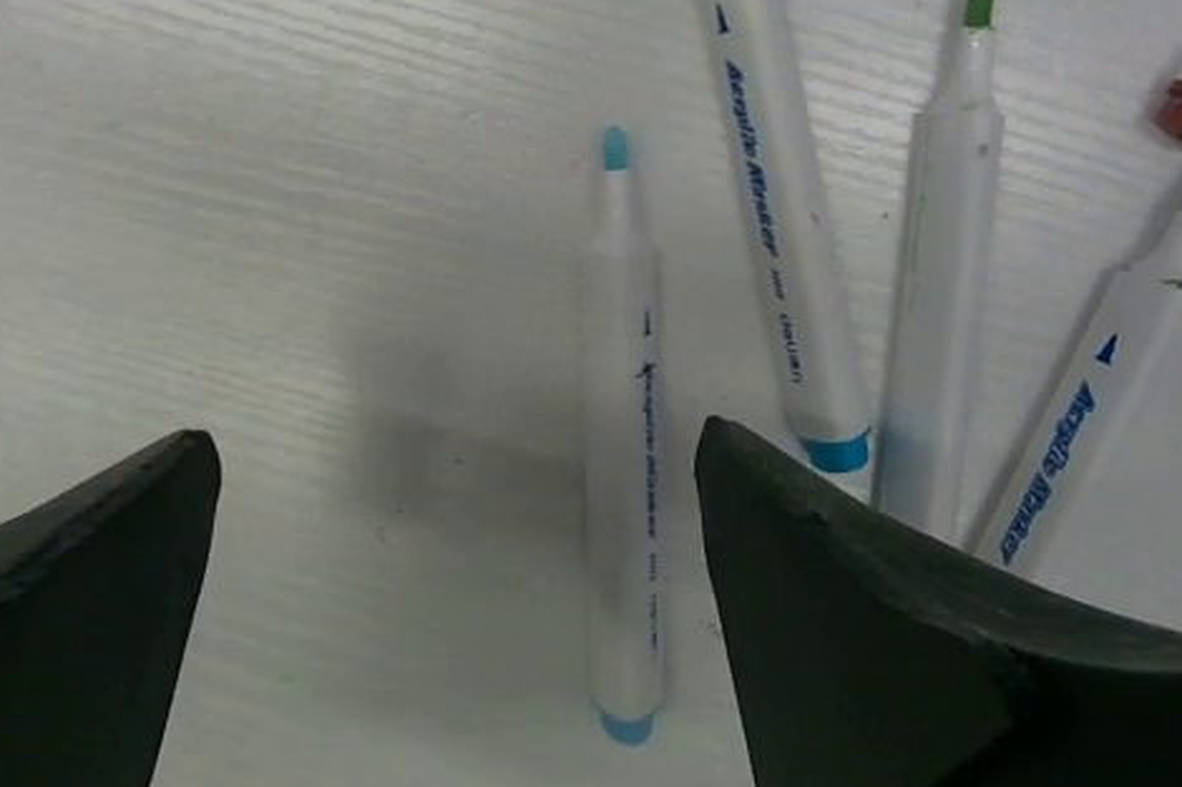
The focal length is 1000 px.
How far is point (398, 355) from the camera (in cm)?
18.3
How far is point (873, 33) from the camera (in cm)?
16.4
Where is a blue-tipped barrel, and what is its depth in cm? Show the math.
Location: (627, 438)
Edge pixels: (621, 129), (627, 742)
Size in the image = sqrt((627 - 621)^2 + (742 - 129)^2) = 613 px
Physical size: about 11.6 cm
Distance = focal length * physical size / size in the image = 1000 * 11.6 / 613 = 18.9 cm
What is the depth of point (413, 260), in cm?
18.0
